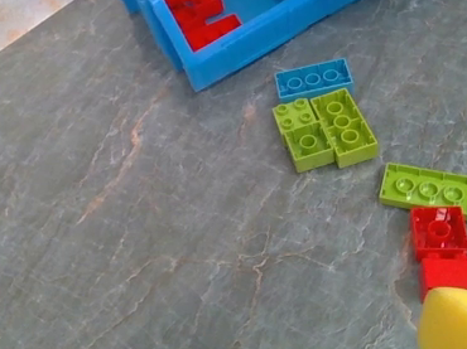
> To grab the green brick at 408,187, should the gripper move toward the right or left side of the image?
A: right B: left
A
> Listing the blue brick at 309,81 and the green brick at 408,187 by position from left to right, someone accidentally reversed the order. Which ended up first, the green brick at 408,187 or the blue brick at 309,81?
A: the blue brick B: the green brick
B
> Sliding a ruler held flat across the picture from its bottom edge upward, which of the blue brick at 309,81 or the green brick at 408,187 does the ruler reach first?
A: the green brick B: the blue brick
A
